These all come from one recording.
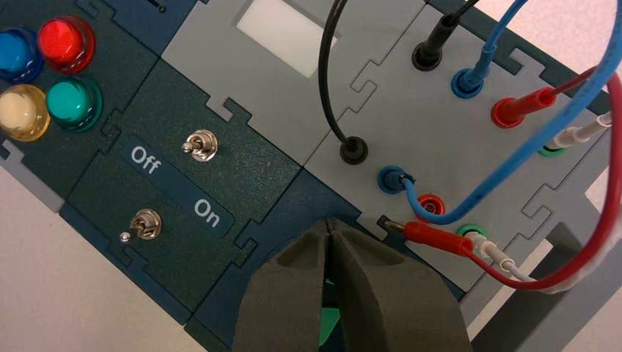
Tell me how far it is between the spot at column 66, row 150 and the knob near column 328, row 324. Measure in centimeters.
17.2 cm
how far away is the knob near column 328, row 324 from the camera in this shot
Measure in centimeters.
14.1 cm
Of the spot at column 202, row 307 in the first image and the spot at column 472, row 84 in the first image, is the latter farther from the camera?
nope
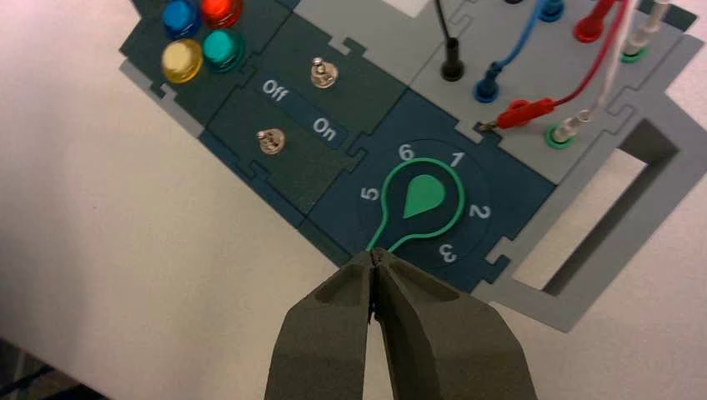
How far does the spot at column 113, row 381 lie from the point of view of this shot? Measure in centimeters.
33.8 cm
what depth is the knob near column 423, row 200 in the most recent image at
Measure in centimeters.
18.8 cm
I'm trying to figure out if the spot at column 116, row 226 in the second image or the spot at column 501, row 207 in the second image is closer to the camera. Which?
the spot at column 501, row 207 in the second image
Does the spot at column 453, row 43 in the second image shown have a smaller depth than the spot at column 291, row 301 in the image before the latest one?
nope
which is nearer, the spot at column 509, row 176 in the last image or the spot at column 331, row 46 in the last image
the spot at column 509, row 176 in the last image
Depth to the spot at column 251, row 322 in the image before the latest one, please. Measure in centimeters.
7.0 cm
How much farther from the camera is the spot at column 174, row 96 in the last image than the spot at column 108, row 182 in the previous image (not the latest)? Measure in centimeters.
8.0 cm
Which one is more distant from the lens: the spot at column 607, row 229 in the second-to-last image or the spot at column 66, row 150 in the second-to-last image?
the spot at column 66, row 150 in the second-to-last image
